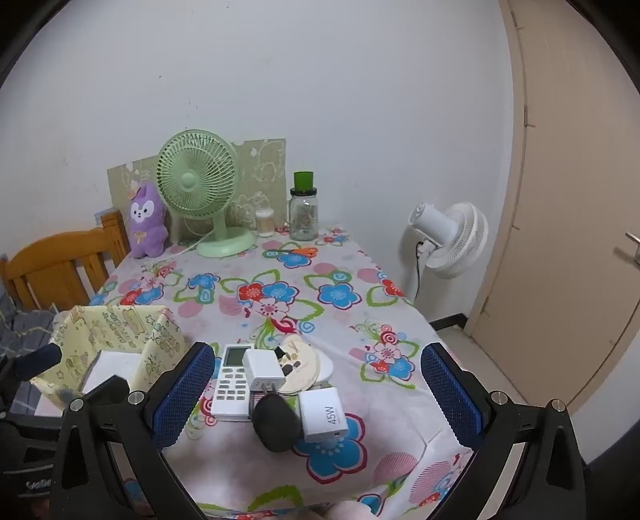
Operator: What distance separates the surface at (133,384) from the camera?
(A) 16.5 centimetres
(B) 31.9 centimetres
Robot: (A)
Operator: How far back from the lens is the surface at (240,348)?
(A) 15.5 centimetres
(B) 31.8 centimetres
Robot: (B)
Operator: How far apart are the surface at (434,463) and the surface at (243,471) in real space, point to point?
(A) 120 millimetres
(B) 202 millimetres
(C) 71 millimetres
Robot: (B)
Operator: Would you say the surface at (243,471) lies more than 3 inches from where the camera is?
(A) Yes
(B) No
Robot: (A)
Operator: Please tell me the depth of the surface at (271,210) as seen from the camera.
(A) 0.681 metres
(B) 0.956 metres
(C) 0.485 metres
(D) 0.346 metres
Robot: (A)
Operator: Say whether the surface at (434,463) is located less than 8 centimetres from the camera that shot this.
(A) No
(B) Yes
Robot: (A)
